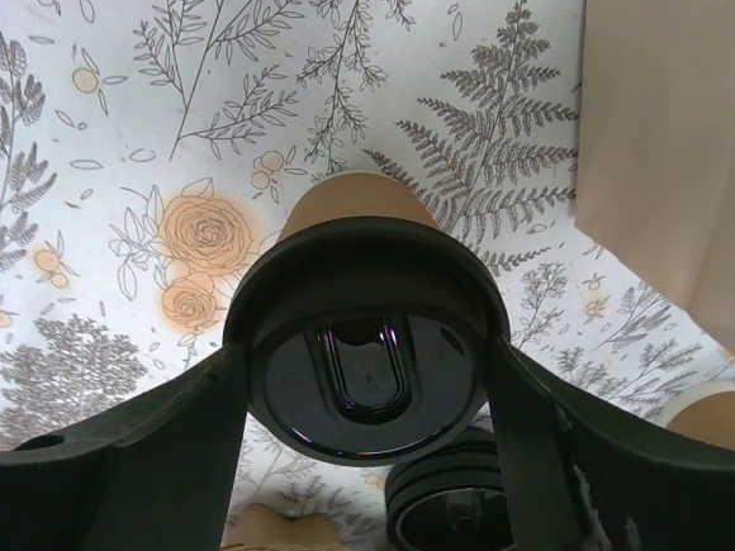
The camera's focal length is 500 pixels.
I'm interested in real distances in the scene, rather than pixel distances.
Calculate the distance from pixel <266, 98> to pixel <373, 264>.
Around 107 millimeters.
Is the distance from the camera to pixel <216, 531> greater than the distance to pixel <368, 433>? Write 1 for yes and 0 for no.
0
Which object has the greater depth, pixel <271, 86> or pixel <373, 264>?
The farther one is pixel <271, 86>.
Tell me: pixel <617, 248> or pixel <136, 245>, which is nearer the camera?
Pixel <617, 248> is in front.
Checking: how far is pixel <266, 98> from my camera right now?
202 millimeters.
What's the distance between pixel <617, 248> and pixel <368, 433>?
Just about 122 millimeters.
